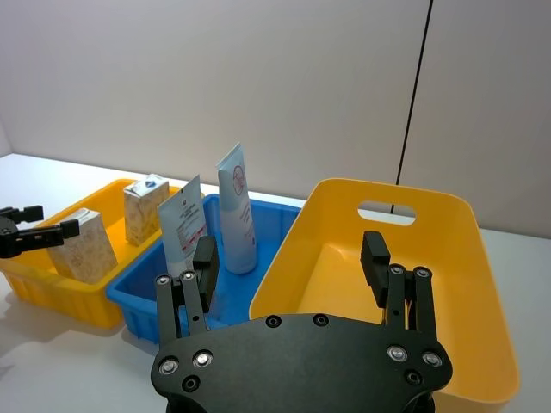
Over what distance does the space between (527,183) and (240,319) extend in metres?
0.497

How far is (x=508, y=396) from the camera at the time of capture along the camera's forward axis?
0.212 m

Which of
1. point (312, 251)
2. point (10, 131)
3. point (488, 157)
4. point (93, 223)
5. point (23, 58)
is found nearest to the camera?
point (93, 223)

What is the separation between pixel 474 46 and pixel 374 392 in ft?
1.719

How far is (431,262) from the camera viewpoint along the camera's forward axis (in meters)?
0.481

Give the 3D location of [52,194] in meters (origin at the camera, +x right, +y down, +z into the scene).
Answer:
(-0.463, -0.021, 0.692)

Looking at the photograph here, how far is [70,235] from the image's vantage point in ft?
1.179

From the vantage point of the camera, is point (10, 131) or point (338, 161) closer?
point (338, 161)

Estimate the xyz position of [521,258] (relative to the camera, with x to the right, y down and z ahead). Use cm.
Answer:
(38.0, 8.3, 52.1)

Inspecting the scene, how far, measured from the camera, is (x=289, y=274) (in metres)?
0.385

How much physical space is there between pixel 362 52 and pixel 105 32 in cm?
47.7

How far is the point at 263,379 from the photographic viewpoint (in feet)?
0.339

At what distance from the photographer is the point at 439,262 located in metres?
0.470

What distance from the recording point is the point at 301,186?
673 mm

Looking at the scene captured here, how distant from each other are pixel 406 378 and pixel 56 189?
31.28 inches

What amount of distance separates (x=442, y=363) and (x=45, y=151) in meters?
1.004

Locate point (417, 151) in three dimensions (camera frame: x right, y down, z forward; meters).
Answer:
(0.236, -0.091, 0.568)

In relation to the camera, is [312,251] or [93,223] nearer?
[93,223]

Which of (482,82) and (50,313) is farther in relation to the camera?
(482,82)

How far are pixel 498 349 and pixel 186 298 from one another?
25.9 cm

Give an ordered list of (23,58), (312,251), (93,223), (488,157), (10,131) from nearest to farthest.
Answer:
(93,223) → (312,251) → (488,157) → (23,58) → (10,131)

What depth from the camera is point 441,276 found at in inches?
18.04

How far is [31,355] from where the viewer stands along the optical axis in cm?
37.1
